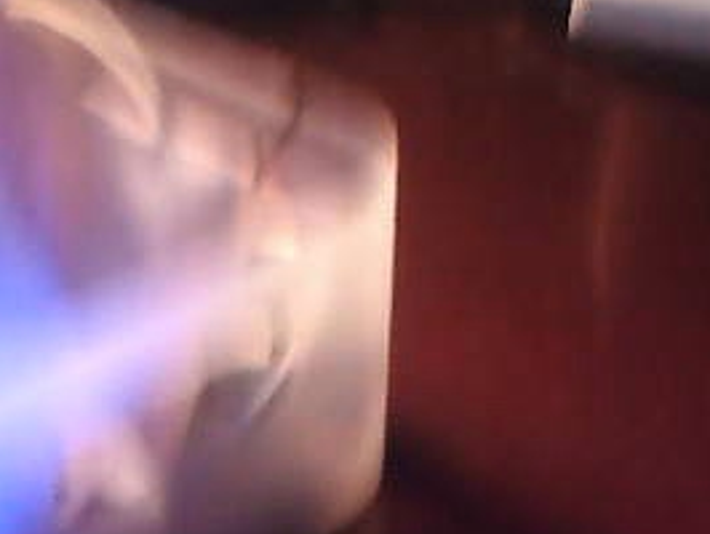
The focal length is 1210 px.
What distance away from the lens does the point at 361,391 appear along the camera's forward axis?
27.3cm

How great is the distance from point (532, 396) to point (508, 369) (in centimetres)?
1.3

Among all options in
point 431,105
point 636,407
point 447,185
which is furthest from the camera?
point 431,105

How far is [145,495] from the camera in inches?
9.00

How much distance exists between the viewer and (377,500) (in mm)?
291

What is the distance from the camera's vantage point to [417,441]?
310mm

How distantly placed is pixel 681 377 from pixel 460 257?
8.5 cm

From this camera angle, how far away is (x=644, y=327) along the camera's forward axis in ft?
1.169

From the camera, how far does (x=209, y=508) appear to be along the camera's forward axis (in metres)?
0.245

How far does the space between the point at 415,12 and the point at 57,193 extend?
14.28 inches

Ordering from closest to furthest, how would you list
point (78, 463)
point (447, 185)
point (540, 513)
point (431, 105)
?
1. point (78, 463)
2. point (540, 513)
3. point (447, 185)
4. point (431, 105)

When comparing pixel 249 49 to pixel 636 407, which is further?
pixel 249 49

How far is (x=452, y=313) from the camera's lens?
360 mm

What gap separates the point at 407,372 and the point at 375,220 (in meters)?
0.092

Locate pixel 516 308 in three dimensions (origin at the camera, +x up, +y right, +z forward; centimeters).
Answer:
(-1.2, 4.9, 36.3)

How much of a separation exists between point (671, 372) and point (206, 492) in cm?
15.2

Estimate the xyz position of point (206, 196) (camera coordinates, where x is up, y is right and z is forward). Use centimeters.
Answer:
(1.5, -3.2, 26.7)

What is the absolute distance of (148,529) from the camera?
23.3cm

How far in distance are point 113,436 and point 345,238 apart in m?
0.062

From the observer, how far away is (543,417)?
320mm

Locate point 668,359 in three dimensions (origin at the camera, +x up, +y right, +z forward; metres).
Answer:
(-0.026, 0.089, 0.342)

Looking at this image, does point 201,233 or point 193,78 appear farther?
point 193,78

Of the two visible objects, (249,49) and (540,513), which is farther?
(249,49)
